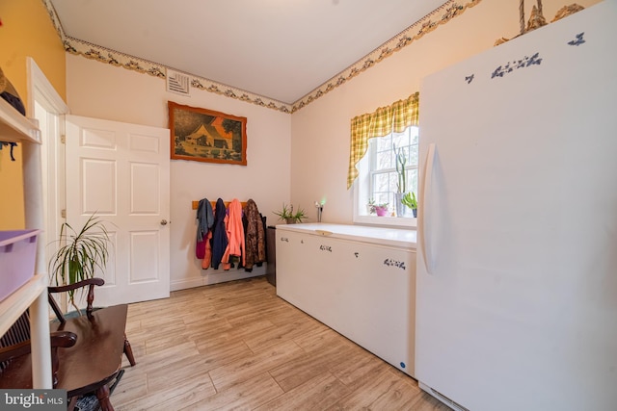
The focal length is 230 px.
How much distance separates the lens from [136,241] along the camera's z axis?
257cm

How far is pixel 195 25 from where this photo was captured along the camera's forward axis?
7.03 feet

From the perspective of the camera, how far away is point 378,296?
1.64 m

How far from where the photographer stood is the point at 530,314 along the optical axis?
38.1 inches

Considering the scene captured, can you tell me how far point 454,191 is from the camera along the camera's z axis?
3.83ft

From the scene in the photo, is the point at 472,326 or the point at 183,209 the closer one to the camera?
the point at 472,326

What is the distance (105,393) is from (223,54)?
115 inches

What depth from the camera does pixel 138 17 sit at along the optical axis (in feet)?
6.75

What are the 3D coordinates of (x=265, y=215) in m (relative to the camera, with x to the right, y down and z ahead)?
(-0.67, 0.15, 3.66)

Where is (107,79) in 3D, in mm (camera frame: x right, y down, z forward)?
(-2166, -1361, 2527)

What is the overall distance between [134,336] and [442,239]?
94.8 inches

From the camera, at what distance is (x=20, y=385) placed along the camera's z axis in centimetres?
88

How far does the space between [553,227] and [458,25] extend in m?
1.76

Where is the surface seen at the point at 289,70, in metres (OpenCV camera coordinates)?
(-0.23, -1.65, 2.86)

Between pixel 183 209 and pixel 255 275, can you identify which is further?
pixel 255 275

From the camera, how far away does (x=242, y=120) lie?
3336mm

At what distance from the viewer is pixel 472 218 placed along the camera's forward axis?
3.64ft

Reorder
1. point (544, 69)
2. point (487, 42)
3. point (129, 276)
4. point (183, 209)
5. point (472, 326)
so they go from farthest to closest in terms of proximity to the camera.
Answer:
point (183, 209), point (129, 276), point (487, 42), point (472, 326), point (544, 69)

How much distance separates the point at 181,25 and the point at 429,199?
258cm

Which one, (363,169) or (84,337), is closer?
(84,337)

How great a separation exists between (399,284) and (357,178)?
1.43 meters

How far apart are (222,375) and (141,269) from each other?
1728mm

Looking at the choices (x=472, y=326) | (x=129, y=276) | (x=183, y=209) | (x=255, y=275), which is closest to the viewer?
(x=472, y=326)
